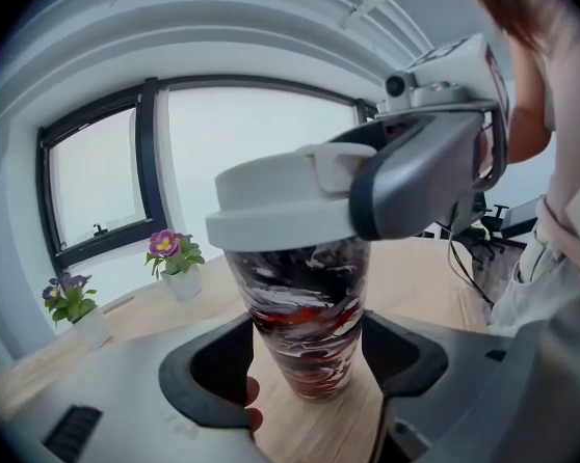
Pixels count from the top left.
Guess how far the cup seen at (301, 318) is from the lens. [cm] Around 6 centimetres
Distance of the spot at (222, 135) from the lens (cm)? Around 87 centimetres
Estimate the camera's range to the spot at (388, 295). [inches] Around 9 inches
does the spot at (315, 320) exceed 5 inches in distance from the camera No
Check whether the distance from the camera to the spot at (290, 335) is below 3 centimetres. No
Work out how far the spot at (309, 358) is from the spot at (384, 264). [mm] Around 323 millimetres
